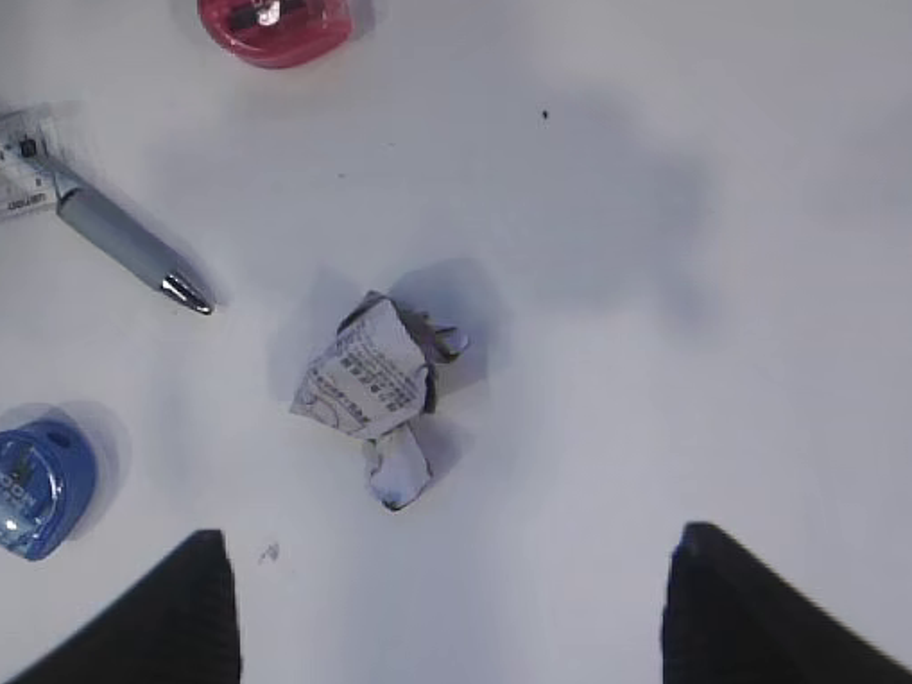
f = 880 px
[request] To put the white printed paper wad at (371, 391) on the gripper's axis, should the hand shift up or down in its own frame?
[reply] In the end effector's frame, pointing straight at the white printed paper wad at (371, 391) requires the gripper to move down.
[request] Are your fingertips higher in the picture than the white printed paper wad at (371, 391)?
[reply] No.
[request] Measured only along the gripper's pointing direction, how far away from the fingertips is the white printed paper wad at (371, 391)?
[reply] The fingertips would come level with the white printed paper wad at (371, 391) after a forward move of 13.3 cm.
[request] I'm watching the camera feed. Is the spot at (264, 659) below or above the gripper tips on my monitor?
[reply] The spot at (264, 659) appears below the gripper tips in the shot.
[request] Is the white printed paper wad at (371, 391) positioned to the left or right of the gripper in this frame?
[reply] To grasp the white printed paper wad at (371, 391), the jaws have to slide left.
